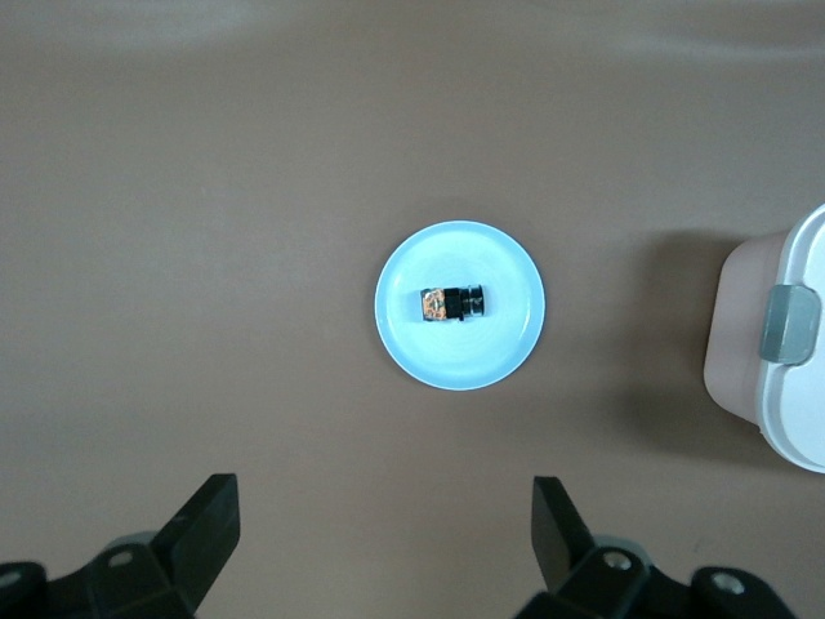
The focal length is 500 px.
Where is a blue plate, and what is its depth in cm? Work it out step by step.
Position in the image: (451, 360)
Edge pixels: (399, 245), (519, 365)
Span in pixels = √((519 - 399)² + (365 - 245)²) = 170 px
Physical span ≈ 18.7 cm
Depth = focal length · physical span / span in pixels = 500 · 18.7 / 170 = 55.0 cm
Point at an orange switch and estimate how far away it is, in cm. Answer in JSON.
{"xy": [451, 306], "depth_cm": 53.3}
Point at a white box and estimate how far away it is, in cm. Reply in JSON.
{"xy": [793, 413], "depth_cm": 41.1}
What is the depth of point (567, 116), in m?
0.555
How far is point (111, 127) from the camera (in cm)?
56.3
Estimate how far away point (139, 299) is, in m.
0.571
